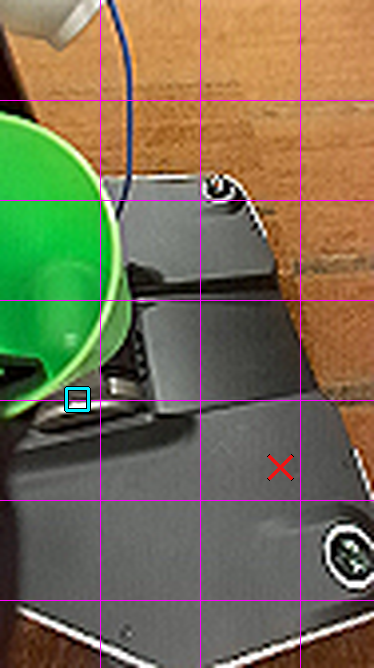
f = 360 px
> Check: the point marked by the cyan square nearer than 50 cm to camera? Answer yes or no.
yes
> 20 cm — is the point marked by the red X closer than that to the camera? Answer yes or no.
no
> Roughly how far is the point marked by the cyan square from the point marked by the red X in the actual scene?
Approximately 23.9 cm.
